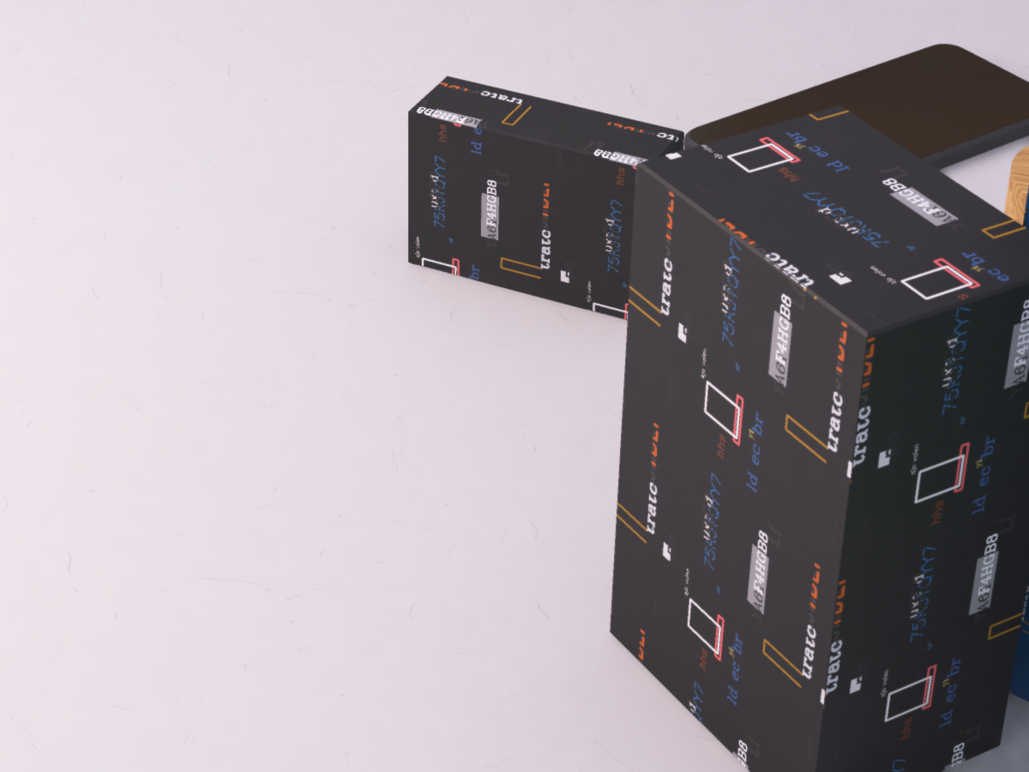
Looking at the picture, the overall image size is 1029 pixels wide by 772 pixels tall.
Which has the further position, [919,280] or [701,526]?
[701,526]

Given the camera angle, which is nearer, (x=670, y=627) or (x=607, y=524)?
(x=670, y=627)

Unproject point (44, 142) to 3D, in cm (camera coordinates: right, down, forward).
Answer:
(-18.3, -9.5, 99.4)

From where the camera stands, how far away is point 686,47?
1.077 meters

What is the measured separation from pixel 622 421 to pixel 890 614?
0.098 m

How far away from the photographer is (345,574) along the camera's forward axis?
77.2cm

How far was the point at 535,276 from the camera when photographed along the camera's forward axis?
90.2 centimetres

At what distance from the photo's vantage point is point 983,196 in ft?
3.201

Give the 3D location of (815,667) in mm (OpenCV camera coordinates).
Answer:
(77, 72, 657)

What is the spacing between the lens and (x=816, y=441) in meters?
0.627

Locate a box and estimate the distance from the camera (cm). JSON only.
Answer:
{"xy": [527, 192], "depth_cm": 88.5}

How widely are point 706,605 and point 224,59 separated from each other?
44.5 centimetres

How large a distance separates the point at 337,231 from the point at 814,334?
35.8 centimetres

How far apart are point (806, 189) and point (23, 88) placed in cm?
47.2

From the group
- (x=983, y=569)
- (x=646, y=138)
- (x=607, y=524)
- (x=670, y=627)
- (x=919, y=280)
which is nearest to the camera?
(x=919, y=280)

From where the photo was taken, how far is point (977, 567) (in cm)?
66.5

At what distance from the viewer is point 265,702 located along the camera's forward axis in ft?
2.369

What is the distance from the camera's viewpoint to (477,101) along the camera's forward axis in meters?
0.895
